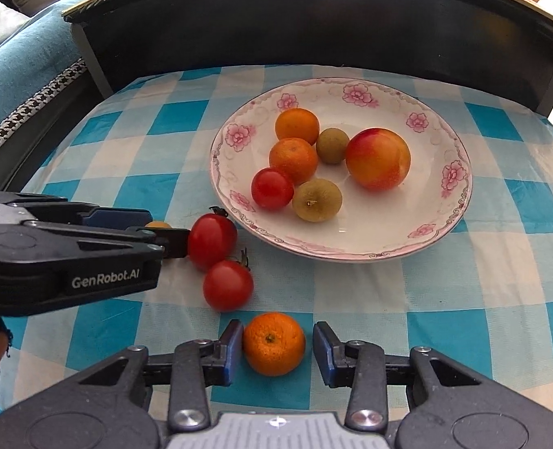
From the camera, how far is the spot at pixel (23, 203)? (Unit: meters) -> Depth: 0.129 meters.
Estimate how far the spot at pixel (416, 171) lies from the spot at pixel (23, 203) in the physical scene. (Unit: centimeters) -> It's about 26.3 centimeters.
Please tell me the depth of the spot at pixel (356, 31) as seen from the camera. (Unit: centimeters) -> Looks like 27.2 centimeters.
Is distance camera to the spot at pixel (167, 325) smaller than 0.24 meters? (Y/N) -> Y.
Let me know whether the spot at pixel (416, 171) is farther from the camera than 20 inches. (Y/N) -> N.
